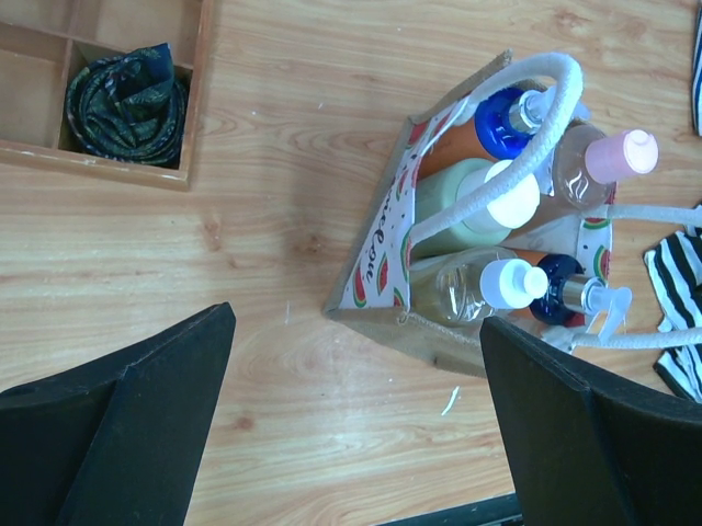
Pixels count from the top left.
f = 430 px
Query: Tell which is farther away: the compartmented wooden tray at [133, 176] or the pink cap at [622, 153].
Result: The compartmented wooden tray.
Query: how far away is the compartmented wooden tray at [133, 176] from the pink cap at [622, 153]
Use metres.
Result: 0.346 m.
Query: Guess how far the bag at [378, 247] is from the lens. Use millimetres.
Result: 322 mm.
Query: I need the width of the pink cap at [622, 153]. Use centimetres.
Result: 2.7 cm.
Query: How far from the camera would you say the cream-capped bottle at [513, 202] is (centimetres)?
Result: 29.1 cm.
